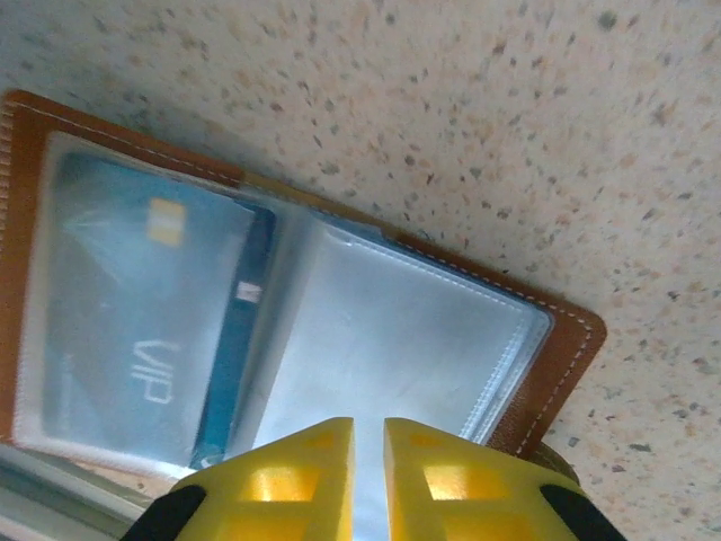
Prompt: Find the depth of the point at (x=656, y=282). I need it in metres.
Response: 0.110

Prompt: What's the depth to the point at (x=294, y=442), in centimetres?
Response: 7.8

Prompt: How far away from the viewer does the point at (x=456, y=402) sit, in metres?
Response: 0.118

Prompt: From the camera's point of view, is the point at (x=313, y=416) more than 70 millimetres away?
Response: Yep.

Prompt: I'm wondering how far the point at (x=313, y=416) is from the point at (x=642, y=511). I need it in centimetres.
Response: 10.1

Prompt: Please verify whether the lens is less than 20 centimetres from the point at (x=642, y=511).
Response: Yep.

